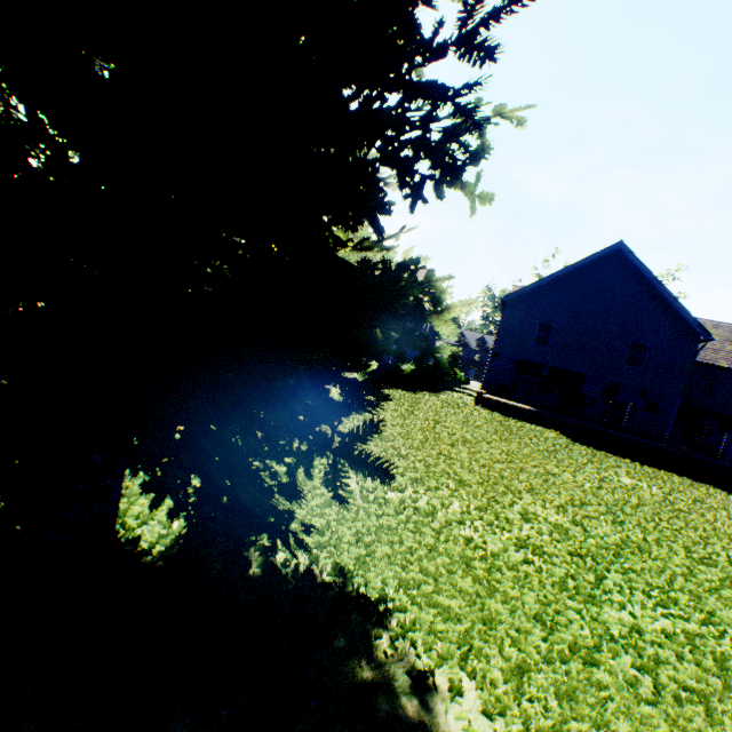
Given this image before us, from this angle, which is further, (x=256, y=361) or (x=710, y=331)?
(x=710, y=331)

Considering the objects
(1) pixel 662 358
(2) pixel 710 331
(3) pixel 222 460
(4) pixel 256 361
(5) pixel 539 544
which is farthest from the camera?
(2) pixel 710 331

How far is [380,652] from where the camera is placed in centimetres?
284

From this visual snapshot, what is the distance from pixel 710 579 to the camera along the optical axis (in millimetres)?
5707

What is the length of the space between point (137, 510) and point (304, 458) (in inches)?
126

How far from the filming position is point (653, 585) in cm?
494

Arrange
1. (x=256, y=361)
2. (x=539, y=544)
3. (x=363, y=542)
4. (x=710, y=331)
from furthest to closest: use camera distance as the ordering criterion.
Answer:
1. (x=710, y=331)
2. (x=539, y=544)
3. (x=363, y=542)
4. (x=256, y=361)

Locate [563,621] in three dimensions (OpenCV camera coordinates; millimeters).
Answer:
(1978, 2563, 3670)

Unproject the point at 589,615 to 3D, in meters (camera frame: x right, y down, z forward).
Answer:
(2.41, 2.69, 3.95)

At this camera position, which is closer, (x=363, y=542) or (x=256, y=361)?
(x=256, y=361)

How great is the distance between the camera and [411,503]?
5.62 meters

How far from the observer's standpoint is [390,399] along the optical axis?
296cm

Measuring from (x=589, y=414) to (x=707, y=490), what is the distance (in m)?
8.46

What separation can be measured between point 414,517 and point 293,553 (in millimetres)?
2873

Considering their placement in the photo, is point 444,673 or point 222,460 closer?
point 222,460

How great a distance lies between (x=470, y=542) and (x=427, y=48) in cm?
512

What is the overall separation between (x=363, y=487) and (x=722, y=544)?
8.00m

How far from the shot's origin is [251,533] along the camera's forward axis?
12.5 ft

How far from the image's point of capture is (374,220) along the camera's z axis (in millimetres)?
2586

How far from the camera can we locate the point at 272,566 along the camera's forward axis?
3404 mm

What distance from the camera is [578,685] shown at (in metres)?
2.91

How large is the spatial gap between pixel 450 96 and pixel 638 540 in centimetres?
797

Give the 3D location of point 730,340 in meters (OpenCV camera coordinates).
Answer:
(29.44, -2.08, 29.58)
